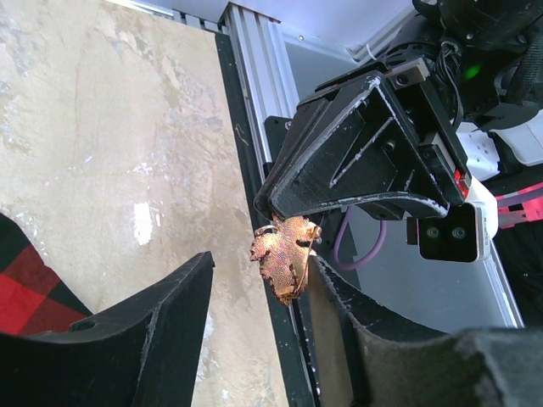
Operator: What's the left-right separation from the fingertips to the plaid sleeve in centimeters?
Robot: 17.9 centimeters to the left
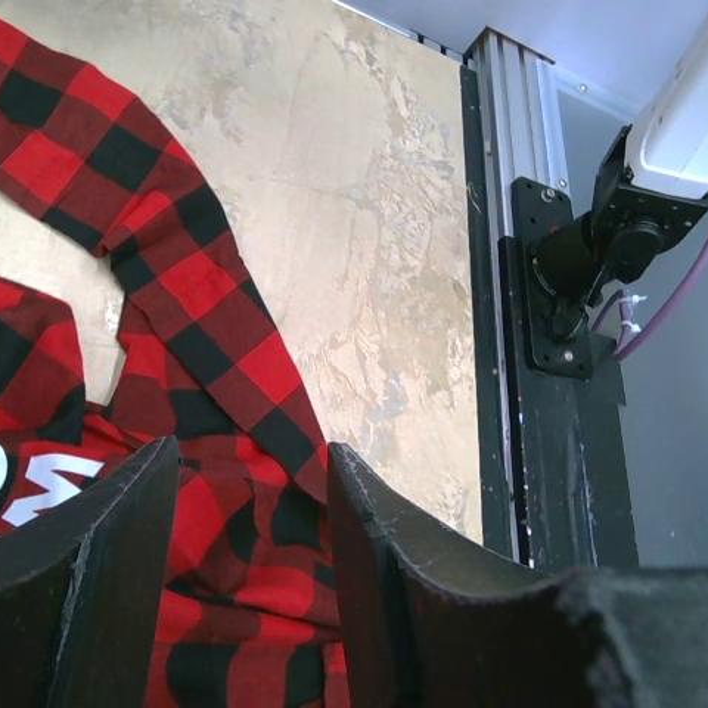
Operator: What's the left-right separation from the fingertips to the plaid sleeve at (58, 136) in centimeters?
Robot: 13.8 centimeters to the left
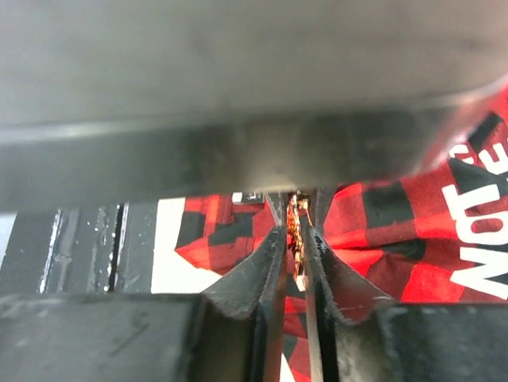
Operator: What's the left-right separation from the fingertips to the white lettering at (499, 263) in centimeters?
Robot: 13.9 centimeters to the right
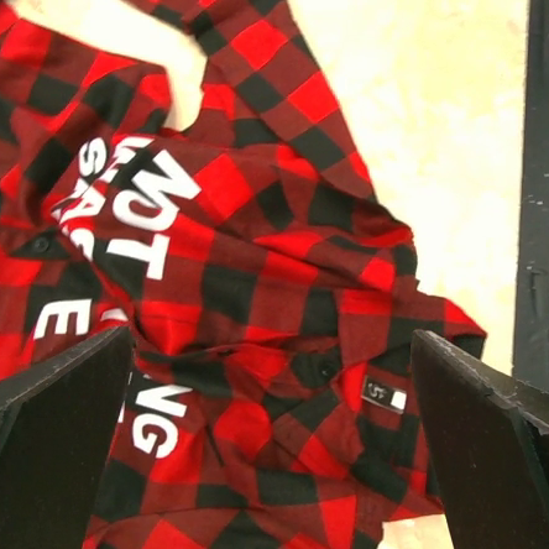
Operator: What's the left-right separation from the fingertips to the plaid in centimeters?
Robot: 18.6 centimeters to the left
